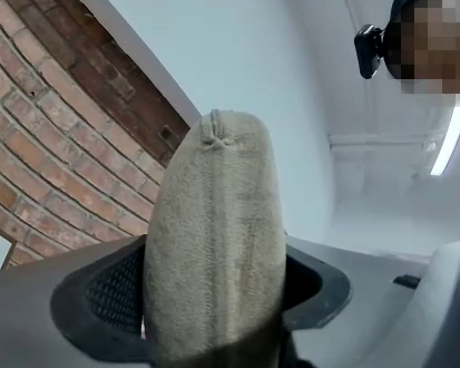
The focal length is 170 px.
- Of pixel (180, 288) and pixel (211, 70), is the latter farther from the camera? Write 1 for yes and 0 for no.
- 1
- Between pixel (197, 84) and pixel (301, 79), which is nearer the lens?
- Of pixel (301, 79) and pixel (197, 84), the lower depth value goes to pixel (197, 84).
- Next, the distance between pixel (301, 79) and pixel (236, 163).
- The 3D distance between pixel (301, 79) and pixel (236, 163) comes to 125.0 cm.
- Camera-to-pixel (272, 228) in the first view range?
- Judging by eye, pixel (272, 228) in the first view is 8.1 cm from the camera.
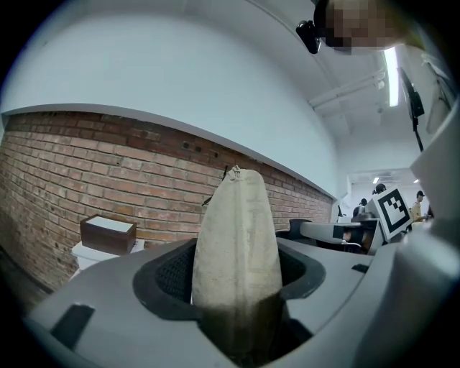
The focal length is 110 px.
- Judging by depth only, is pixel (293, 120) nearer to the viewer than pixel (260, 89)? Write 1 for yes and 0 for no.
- 0
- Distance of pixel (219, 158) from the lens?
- Pixel (219, 158) appears at a camera distance of 68.2 cm.
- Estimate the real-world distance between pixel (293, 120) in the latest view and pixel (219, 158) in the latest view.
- The distance from pixel (293, 120) in the latest view to pixel (219, 158) in the latest view is 88.6 cm.
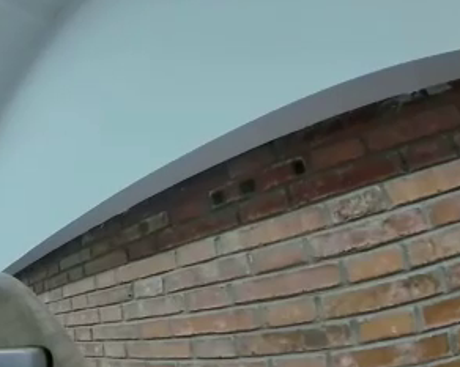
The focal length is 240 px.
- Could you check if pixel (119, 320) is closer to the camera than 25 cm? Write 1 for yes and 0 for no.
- 0
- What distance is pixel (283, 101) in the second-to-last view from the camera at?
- The camera depth at pixel (283, 101) in the second-to-last view is 84.3 cm.
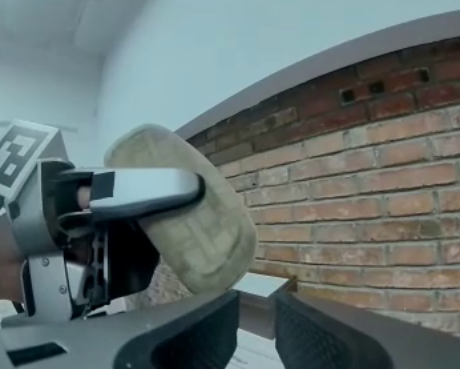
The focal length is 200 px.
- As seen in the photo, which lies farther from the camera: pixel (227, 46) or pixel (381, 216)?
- Of pixel (227, 46) and pixel (381, 216), the one with the larger depth is pixel (227, 46).
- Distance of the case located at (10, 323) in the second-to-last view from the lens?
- The image puts the case located at (10, 323) in the second-to-last view at a depth of 10.7 cm.
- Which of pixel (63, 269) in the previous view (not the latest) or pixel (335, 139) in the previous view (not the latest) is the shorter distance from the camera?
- Of the two, pixel (63, 269) in the previous view (not the latest) and pixel (335, 139) in the previous view (not the latest), the one nearest the camera is pixel (335, 139) in the previous view (not the latest).
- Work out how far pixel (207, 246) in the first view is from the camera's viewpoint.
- The depth of pixel (207, 246) in the first view is 7.7 cm.
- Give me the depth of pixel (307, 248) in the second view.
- The distance between the lens and pixel (307, 248) in the second view is 7.2 cm.
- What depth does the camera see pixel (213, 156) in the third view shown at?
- The range from the camera to pixel (213, 156) in the third view shown is 52.7 cm.
